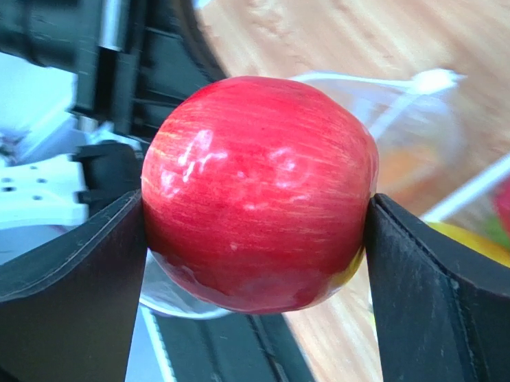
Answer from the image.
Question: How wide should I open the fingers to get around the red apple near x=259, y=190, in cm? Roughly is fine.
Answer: 7 cm.

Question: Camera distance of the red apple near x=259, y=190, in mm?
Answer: 114 mm.

